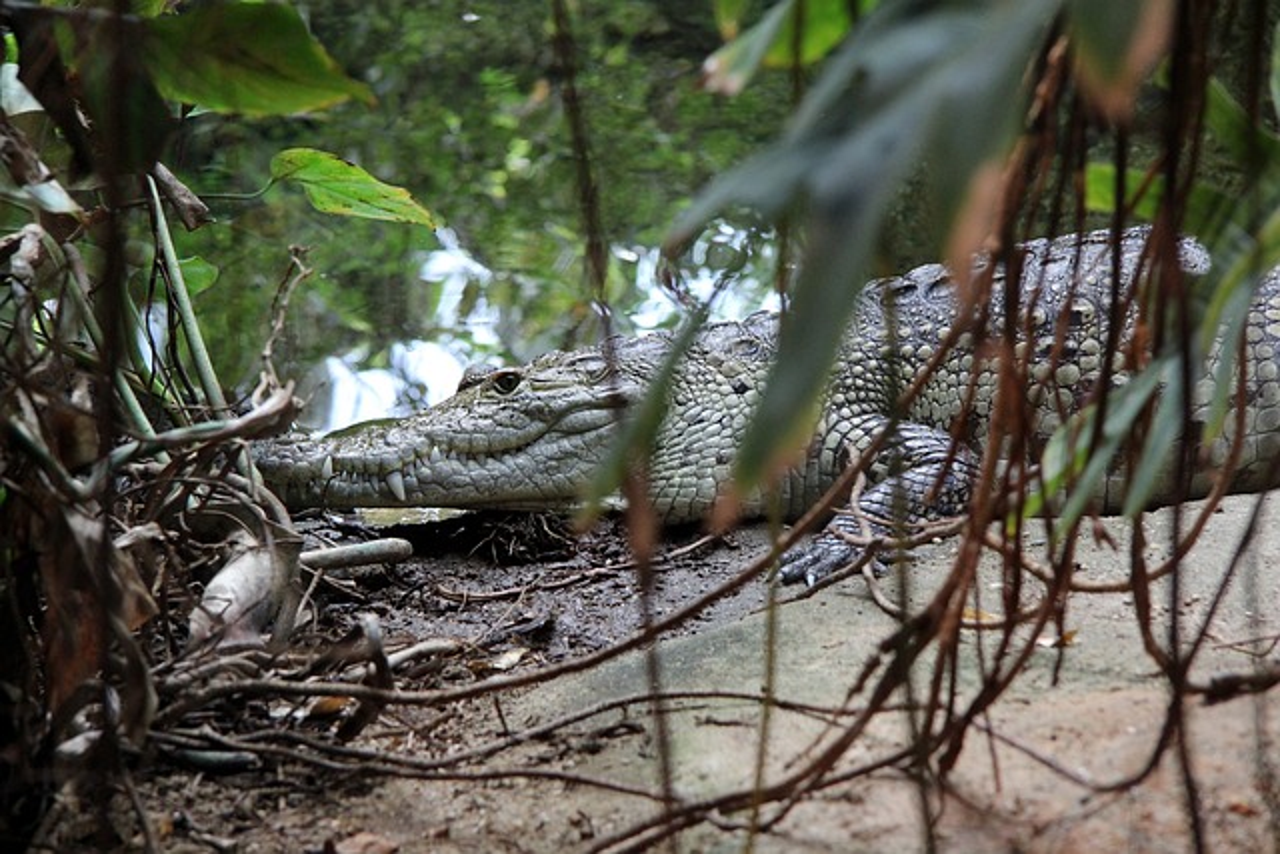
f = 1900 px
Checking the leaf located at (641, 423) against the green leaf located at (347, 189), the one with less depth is the leaf.
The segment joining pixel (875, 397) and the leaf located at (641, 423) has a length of 1.30 meters.
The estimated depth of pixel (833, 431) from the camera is 2.32 meters.
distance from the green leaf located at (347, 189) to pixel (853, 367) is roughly 0.84 meters
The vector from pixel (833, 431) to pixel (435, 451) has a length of 0.48 meters.
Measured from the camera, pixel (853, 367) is 2.37 meters away.
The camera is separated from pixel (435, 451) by 2.25 meters.
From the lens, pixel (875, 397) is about 2.34 meters away.
